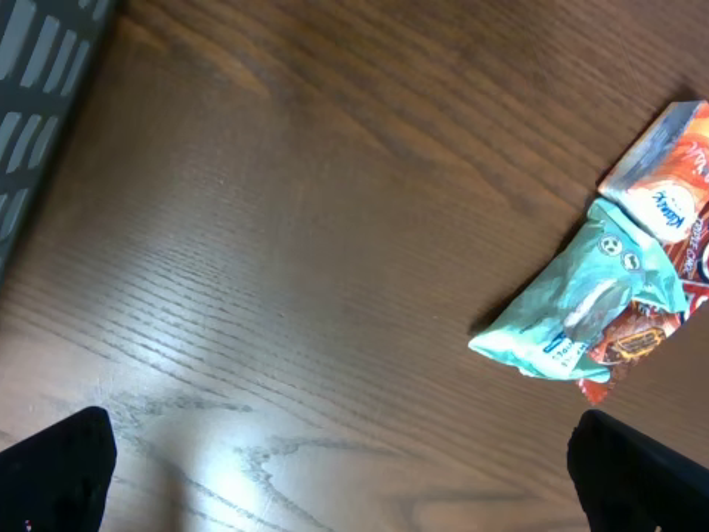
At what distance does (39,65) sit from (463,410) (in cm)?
30.7

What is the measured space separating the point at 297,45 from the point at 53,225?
0.564 ft

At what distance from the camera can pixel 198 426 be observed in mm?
305

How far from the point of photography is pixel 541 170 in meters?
0.31

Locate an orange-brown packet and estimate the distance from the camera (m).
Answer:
(705, 186), 0.288 m

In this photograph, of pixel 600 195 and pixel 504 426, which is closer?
pixel 600 195

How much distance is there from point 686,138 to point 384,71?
0.597ft

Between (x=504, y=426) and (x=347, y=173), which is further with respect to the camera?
(x=504, y=426)

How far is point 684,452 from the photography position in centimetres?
37.1

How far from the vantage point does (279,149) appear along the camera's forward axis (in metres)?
0.28

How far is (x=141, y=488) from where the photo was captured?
0.31 meters

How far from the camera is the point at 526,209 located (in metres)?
0.31

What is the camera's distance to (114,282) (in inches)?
10.94

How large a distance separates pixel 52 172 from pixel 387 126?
7.56 inches

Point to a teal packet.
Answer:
[578,302]

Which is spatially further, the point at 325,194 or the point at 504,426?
the point at 504,426

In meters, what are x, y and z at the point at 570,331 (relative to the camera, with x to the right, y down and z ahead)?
(0.128, 0.039, 0.288)

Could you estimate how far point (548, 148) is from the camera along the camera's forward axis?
304 millimetres

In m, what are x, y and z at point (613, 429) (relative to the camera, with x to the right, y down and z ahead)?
(0.044, 0.028, 0.083)
